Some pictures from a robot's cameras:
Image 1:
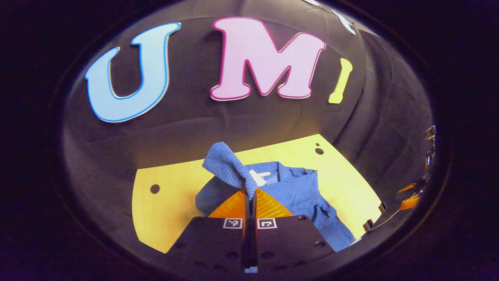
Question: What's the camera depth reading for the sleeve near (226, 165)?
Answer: About 0.145m.

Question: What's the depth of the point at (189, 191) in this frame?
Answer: Roughly 0.411m from the viewpoint.

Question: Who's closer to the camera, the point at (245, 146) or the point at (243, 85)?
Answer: It looks like the point at (243, 85) is nearer.

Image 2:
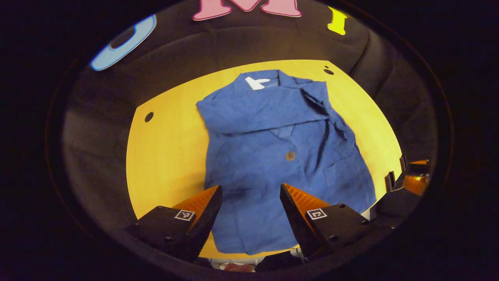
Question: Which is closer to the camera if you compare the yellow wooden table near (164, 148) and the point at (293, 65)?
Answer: Looks like the yellow wooden table near (164, 148).

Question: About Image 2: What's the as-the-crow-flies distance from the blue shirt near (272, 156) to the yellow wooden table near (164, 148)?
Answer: It's about 0.312m.

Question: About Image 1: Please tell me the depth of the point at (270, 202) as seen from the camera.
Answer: I'd estimate 0.105m.

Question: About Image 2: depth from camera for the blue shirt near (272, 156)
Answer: Somewhere near 0.268m.

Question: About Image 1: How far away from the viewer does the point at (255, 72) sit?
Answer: It's roughly 0.285m from the lens.

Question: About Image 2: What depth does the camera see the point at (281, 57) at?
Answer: 0.412m, roughly.

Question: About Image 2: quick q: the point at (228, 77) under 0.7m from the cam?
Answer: Yep.

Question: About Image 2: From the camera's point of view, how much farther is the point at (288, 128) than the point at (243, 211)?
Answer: 0.057m behind.

